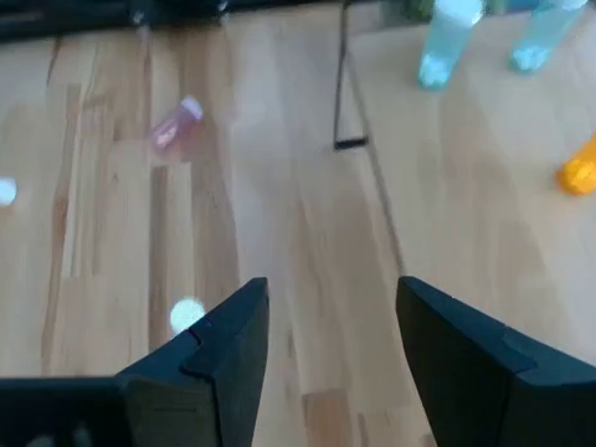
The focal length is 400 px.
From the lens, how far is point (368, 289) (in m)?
0.375

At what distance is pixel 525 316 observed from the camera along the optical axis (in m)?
0.217

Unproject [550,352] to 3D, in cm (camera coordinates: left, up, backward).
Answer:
(-4.2, -2.1, -6.5)

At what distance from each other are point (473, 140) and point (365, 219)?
157 millimetres

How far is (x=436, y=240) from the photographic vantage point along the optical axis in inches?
9.31

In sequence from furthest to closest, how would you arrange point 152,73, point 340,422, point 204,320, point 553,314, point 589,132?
1. point 152,73
2. point 340,422
3. point 589,132
4. point 553,314
5. point 204,320

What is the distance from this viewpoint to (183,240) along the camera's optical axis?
40.3cm

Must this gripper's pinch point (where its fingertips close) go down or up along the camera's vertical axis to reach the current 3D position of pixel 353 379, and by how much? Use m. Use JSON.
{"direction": "down", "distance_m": 0.116}

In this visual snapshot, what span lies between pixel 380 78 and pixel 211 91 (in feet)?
0.837

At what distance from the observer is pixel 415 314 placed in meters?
0.092

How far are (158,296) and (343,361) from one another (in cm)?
18.2

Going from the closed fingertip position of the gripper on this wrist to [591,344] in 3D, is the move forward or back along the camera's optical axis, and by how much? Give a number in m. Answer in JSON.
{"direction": "forward", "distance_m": 0.101}

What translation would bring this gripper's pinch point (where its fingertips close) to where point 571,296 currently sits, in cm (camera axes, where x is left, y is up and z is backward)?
(-14.0, -2.2, -11.1)

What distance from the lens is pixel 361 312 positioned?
0.368 meters

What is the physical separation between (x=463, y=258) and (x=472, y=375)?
175mm

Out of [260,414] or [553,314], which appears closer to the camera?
[553,314]

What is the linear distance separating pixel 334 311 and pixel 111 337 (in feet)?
0.677

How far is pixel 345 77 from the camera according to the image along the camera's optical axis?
1.563ft

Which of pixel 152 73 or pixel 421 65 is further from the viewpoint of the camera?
pixel 152 73

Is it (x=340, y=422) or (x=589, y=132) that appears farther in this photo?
(x=340, y=422)

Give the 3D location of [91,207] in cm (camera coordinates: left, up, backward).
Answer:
(21.7, 1.6, -42.2)

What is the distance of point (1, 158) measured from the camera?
45.1 cm

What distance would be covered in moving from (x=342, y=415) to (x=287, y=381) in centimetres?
5.3

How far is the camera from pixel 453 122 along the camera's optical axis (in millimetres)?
268

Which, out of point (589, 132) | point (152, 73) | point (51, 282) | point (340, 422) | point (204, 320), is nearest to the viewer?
point (204, 320)

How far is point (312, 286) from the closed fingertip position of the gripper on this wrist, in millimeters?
273

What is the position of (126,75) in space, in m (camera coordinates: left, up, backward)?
(0.211, 0.182, -0.492)
